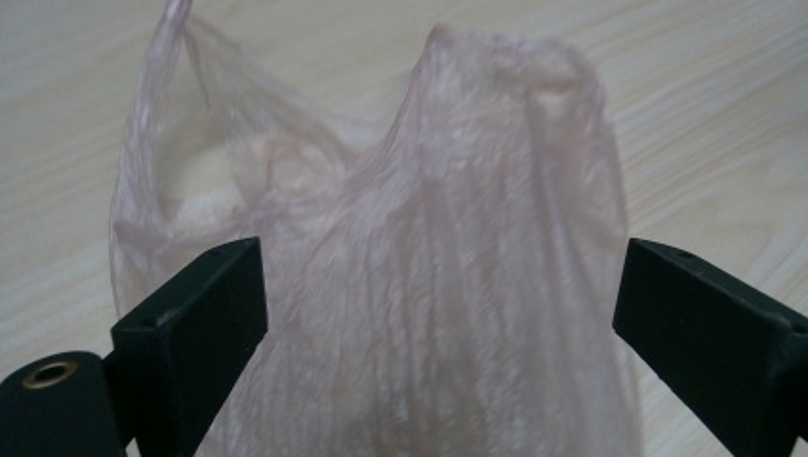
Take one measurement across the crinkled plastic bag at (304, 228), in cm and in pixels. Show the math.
True size ≈ 21.6 cm
Opposite edges: (111, 228), (626, 228)
Size in the image = 626 − 111 = 515 px
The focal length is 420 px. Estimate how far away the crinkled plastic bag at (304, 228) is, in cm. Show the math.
Depth = focal length × true size / size in the image = 420 × 21.6 / 515 = 17.6 cm
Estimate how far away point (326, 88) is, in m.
0.209
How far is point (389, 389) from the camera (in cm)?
14.4
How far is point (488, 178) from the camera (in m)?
0.184
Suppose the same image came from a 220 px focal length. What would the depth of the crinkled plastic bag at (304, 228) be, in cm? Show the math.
Depth = focal length × true size / size in the image = 220 × 21.6 / 515 = 9.2 cm
